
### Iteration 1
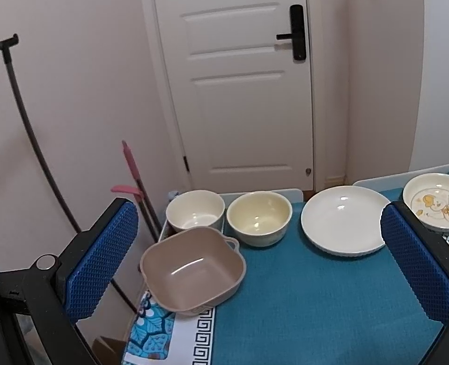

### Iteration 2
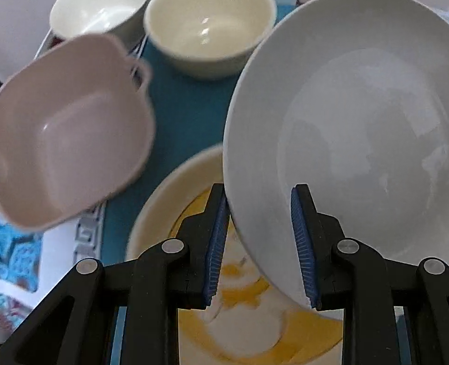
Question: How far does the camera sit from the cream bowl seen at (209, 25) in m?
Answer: 0.280 metres

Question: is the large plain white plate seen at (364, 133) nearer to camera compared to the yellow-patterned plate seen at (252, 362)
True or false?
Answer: true

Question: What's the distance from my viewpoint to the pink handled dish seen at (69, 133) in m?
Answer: 0.269 metres

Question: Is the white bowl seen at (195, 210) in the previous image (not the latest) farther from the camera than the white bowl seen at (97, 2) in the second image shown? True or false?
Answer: true

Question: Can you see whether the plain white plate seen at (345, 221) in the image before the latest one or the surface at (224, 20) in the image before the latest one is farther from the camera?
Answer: the surface at (224, 20) in the image before the latest one

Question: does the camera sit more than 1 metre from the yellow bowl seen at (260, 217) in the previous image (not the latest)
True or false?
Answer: false

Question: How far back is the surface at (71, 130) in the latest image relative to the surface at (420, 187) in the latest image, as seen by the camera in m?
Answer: 0.125 metres

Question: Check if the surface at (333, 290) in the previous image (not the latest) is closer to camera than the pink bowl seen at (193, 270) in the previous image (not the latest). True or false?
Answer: true

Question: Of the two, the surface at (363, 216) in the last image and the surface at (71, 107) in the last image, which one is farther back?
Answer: the surface at (71, 107) in the last image

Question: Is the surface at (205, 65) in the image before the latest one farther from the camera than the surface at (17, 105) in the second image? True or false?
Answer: true

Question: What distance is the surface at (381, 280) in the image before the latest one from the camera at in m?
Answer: 0.431 metres

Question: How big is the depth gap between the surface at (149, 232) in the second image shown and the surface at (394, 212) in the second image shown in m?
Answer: 0.074 metres

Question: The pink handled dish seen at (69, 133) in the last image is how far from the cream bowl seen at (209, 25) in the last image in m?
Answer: 0.192 metres

